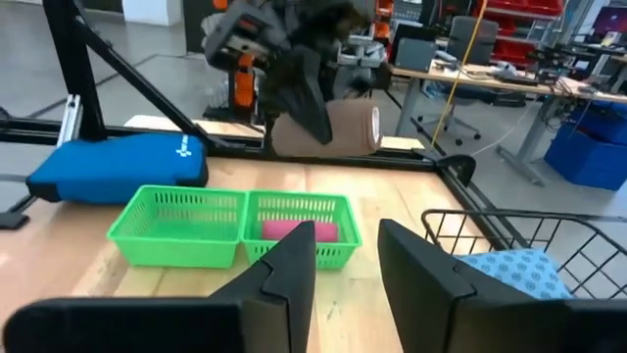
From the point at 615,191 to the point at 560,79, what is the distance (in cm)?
107.6

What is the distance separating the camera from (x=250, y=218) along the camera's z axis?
0.447m

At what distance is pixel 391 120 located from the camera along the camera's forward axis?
3.182 metres

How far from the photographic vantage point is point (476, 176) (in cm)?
253.4

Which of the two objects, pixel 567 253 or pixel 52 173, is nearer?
pixel 52 173

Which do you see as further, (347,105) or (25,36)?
(25,36)

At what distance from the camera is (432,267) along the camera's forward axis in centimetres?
7.0

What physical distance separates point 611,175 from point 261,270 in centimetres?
347.5

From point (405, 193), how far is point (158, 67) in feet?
12.516

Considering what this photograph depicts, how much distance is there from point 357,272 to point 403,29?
1933mm

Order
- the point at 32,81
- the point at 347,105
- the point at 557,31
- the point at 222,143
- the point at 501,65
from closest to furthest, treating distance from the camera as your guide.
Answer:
the point at 347,105 → the point at 222,143 → the point at 501,65 → the point at 32,81 → the point at 557,31

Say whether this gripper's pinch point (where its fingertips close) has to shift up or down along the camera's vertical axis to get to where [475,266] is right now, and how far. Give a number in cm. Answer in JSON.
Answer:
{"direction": "down", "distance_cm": 8.0}

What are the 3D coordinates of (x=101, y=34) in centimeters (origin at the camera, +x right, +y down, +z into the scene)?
(-36.8, -24.6, 53.6)

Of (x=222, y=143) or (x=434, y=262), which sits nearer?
(x=434, y=262)

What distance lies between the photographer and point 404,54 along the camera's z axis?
2.032 m

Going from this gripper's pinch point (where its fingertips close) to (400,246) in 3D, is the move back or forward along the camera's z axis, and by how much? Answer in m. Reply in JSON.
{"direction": "back", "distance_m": 0.026}

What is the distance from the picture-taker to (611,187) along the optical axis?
2.610 metres

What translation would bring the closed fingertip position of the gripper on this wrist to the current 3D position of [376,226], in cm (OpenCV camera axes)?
(9.0, 6.2, 41.1)

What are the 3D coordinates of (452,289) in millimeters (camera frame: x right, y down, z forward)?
(26, 22, 61)

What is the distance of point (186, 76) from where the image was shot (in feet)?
11.245

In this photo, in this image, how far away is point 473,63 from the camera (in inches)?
111.72

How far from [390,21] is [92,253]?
2.208 metres

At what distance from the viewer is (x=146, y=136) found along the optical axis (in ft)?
1.835

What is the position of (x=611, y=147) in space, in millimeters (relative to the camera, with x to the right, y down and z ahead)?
(2305, -238, 2429)

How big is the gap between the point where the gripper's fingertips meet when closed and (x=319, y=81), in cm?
21.2

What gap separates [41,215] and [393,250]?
21.78 inches

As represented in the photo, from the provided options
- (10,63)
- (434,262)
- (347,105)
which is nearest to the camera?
(434,262)
